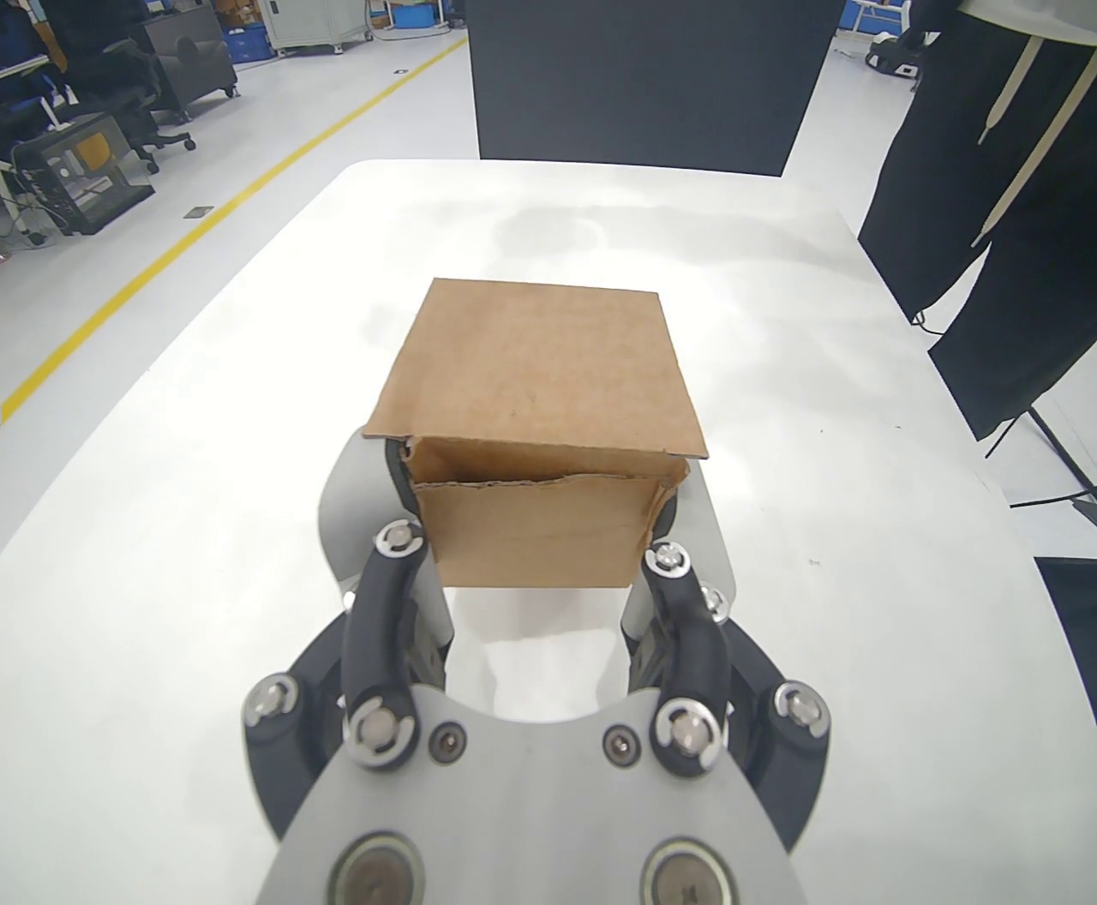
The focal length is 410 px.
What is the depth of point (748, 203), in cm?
43.6
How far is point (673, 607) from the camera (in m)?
0.078
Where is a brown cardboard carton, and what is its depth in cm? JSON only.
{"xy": [542, 410], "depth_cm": 10.3}
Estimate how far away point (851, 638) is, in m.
0.183
